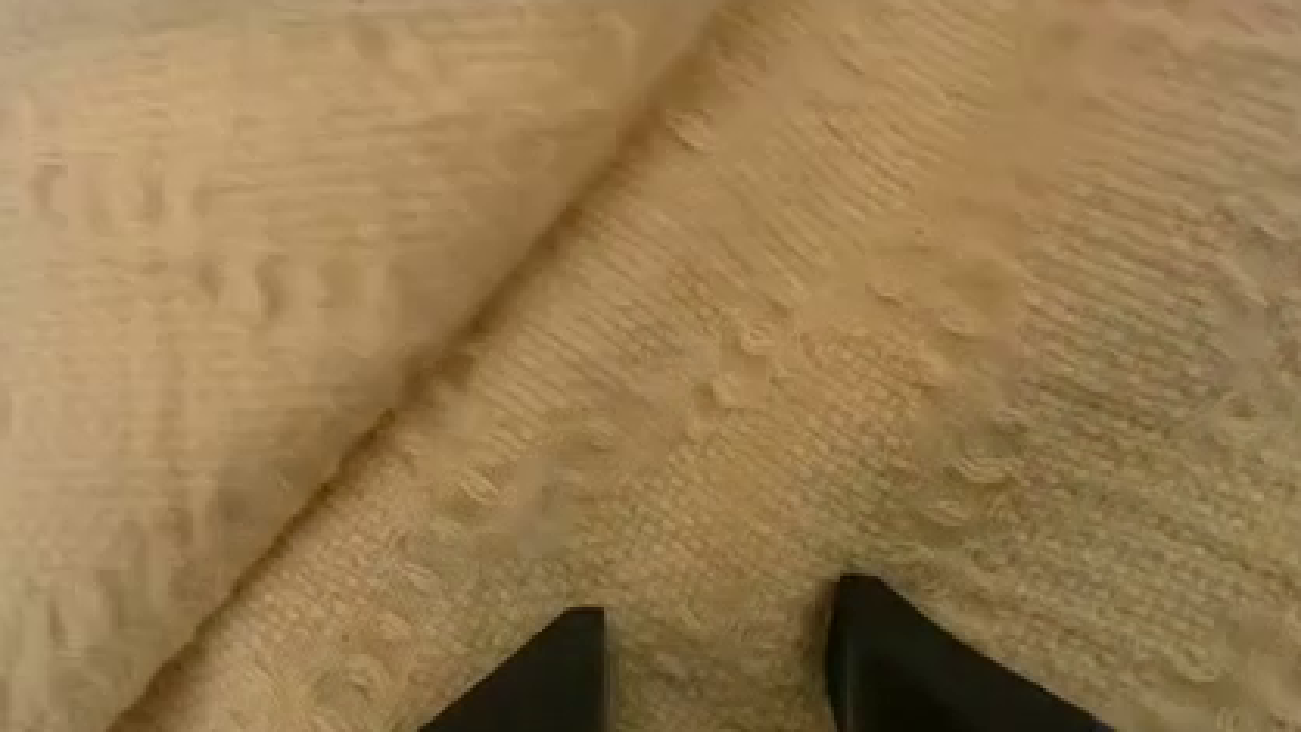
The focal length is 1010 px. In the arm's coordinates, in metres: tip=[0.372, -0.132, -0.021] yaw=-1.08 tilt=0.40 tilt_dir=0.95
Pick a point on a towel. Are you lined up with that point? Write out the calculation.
Towel: pixel (717, 643)
Spot straight below the gripper: (717, 655)
Gap right in the image ~ 0.001 m
Gap up in the image ~ 0.002 m
Image right, in the arm's axes = (cos(yaw), sin(yaw)) = (cos(-1.08), sin(-1.08)) = (0.471, -0.882)
Image up, in the arm's axes = (-sin(yaw), cos(yaw)) = (0.882, 0.471)
Move = gap right * image right + gap up * image up = 0.001 * (0.471, -0.882) + 0.002 * (0.882, 0.471) = (0.002, 0.000) m
New position = tip + move = (0.372, -0.132) + (0.002, 0.000) = (0.374, -0.132) m
Length of the move = sqrt(0.002**2 + 0.000**2) = 0.002 m
Lined up (within 0.02 m)? 0.002 < 0.02, so yes
